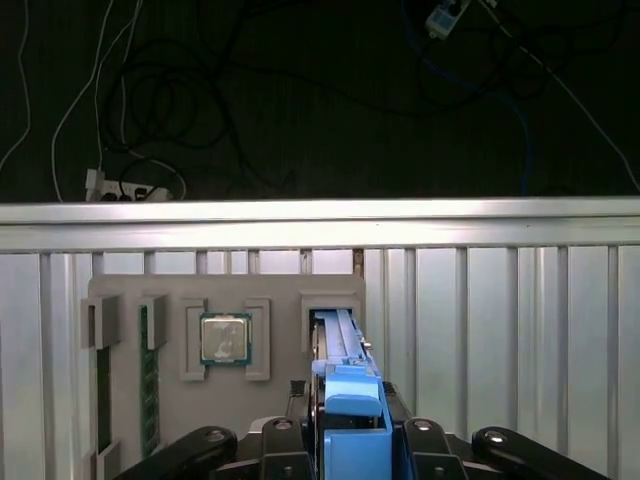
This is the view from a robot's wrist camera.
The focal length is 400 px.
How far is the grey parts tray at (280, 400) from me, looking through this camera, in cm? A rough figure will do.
About 29 centimetres from the camera.
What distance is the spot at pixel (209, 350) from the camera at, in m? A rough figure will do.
Its depth is about 0.28 metres.
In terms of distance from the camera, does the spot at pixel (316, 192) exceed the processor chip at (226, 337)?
Yes
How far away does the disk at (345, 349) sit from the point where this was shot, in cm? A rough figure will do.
18 centimetres from the camera.
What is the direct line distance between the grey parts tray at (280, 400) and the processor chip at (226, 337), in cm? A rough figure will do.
My estimate is 6 centimetres.
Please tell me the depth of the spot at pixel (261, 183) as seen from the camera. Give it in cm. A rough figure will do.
Roughly 114 centimetres from the viewpoint.
